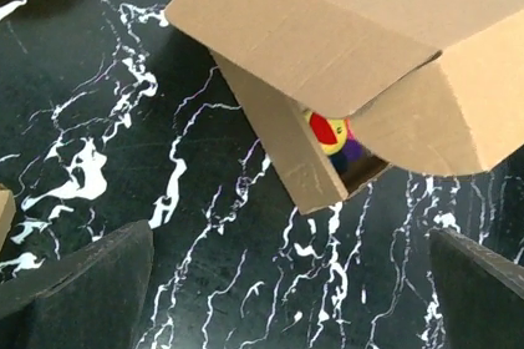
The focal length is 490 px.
(1) What advance is still needed to bring the fingertips level with the box located at (x=442, y=26)?
Solution: 5.0 in.
(2) do i go right to grab the box located at (x=442, y=26)?
Solution: Yes.
